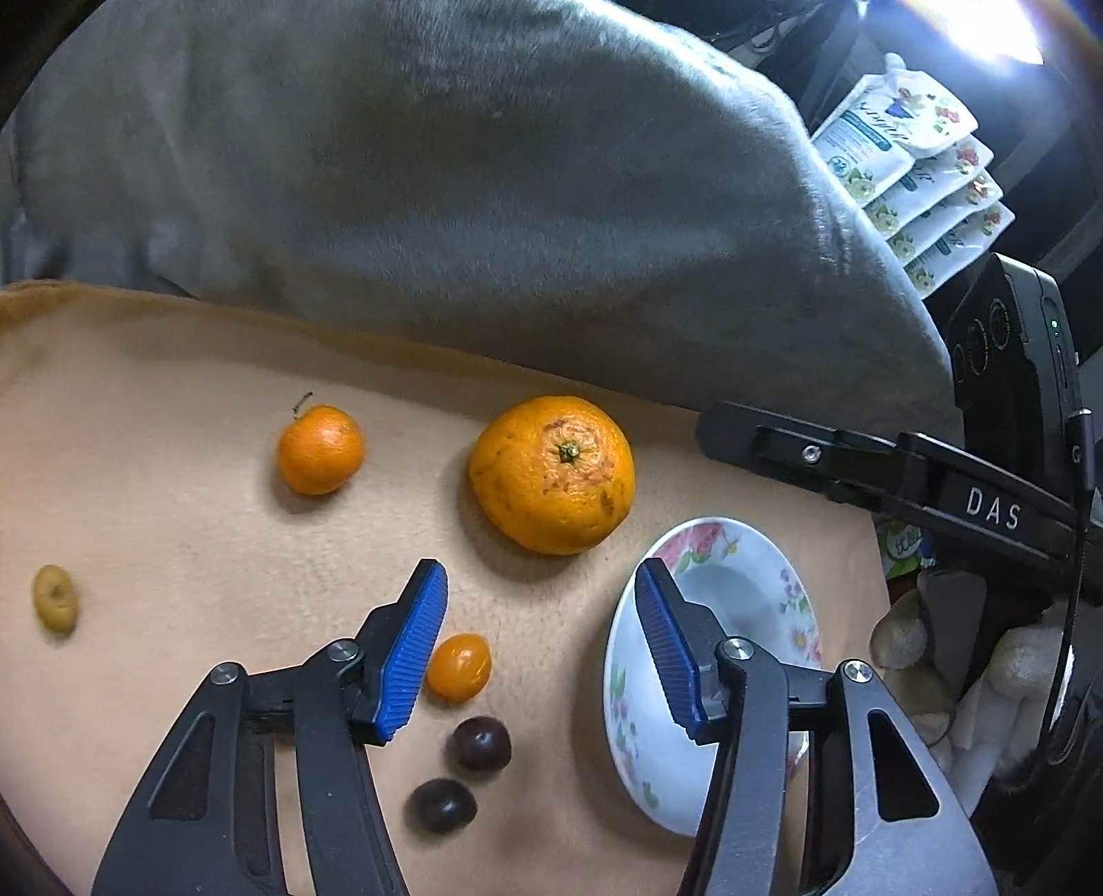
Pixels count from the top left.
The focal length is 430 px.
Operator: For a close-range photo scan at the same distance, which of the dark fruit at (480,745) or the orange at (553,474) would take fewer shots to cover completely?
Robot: the dark fruit
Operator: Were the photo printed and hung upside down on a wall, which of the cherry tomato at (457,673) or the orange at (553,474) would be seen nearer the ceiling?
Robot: the cherry tomato
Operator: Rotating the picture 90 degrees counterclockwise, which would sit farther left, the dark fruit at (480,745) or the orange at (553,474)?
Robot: the orange
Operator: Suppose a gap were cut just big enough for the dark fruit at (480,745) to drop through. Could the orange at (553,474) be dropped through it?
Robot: no
